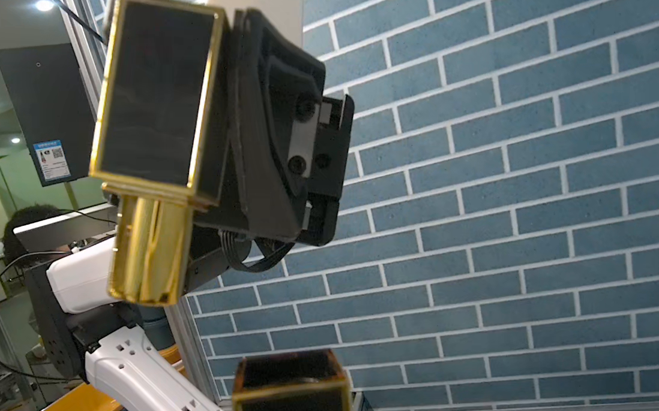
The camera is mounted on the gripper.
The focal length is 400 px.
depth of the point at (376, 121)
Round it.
57 centimetres
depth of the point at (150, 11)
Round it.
9 centimetres
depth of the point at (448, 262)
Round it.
60 centimetres
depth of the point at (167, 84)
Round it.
9 centimetres
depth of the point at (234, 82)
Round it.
10 centimetres
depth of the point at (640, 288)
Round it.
56 centimetres
